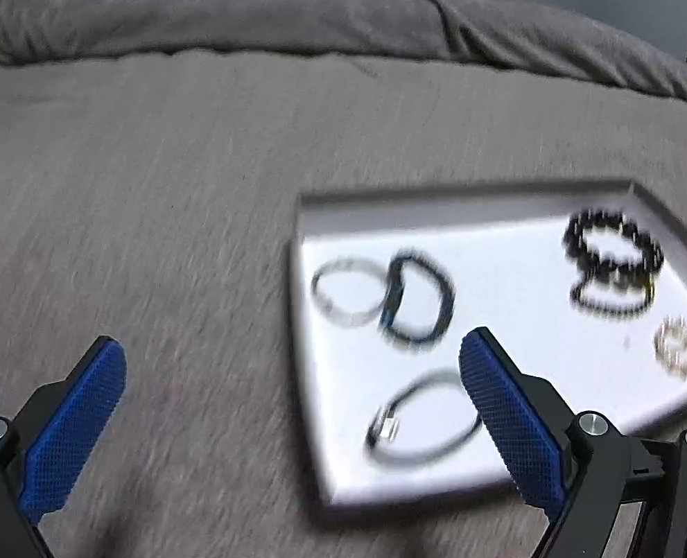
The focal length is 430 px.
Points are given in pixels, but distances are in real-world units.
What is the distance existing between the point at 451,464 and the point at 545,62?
70.7cm

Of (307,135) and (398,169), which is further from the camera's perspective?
(307,135)

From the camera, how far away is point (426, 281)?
259 mm

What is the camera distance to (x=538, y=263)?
0.272 meters

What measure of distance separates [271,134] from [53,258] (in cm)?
23.8

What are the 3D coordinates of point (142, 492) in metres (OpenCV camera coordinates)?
(-0.081, 0.094, 0.151)

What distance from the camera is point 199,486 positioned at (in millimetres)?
158

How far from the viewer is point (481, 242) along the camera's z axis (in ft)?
0.941

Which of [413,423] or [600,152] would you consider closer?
[413,423]

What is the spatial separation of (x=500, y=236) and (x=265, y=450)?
0.213 meters

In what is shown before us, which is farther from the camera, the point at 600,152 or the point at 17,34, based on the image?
the point at 17,34

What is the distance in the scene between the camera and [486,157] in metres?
0.386

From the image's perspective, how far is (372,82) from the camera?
526mm

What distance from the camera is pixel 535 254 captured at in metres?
0.279

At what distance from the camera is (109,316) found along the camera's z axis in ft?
0.717

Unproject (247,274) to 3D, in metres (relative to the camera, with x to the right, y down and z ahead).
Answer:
(-0.058, -0.002, 0.254)

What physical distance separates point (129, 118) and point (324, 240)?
305mm
